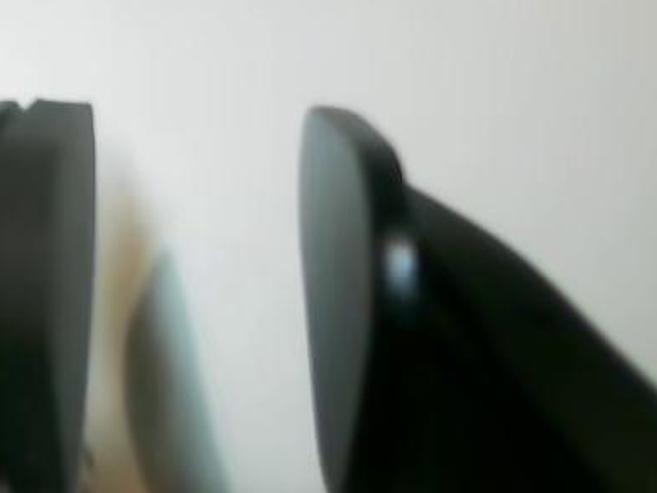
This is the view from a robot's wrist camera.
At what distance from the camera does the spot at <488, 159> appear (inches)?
9.3 in.
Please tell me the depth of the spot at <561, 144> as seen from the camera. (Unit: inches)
9.7 in.
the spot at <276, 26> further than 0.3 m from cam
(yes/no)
No.
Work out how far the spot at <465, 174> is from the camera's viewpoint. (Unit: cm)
23.3 cm.
